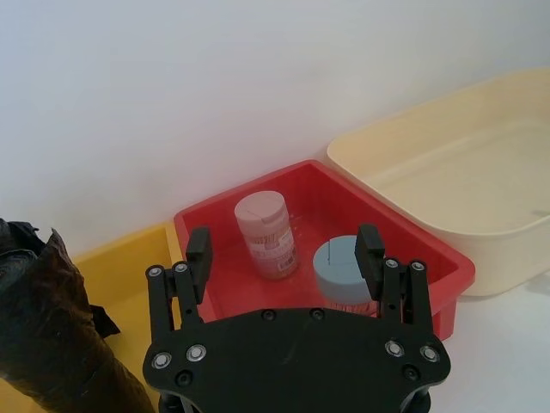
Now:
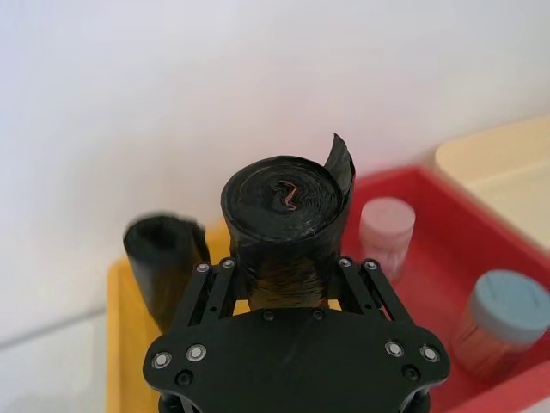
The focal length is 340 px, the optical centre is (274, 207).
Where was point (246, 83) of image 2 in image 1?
[88, 99]
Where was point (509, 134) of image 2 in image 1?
[411, 120]
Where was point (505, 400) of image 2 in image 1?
hidden
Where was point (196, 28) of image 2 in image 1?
[18, 54]
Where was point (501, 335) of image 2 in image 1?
[337, 299]
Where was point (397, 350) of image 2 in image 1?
on the gripper
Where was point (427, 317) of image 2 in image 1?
[314, 304]
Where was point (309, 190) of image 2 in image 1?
moved
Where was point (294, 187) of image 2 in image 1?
moved
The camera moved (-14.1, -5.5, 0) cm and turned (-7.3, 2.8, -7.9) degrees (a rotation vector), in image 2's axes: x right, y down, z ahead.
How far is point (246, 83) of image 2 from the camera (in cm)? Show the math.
In image 1: (88, 99)
Lens distortion: small
Corrected for the turn = (88, 99) rotated by (7.3, -2.8, 7.9) degrees = (76, 17)
Shift in x = 76 − 246 = -170 px
Pixels from centre = 76 − 274 = -198 px
Depth = (focal length × move right − pixels from centre × move ahead) / shift = (340 × (-14.1) − (-198) × 0) / (-170) = (-4794 − 0) / (-170) = -4794 / (-170) = 28.2 cm
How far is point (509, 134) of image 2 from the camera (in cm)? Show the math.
In image 1: (411, 120)
Lens distortion: small
Corrected for the turn = (411, 120) rotated by (7.3, -2.8, 7.9) degrees = (411, 94)
Shift in x = 411 − 509 = -98 px
Pixels from centre = 411 − 274 = 137 px
Depth = (focal length × move right − pixels from centre × move ahead) / shift = (340 × (-14.1) − 137 × 0) / (-98) = (-4794 − 0) / (-98) = -4794 / (-98) = 48.9 cm
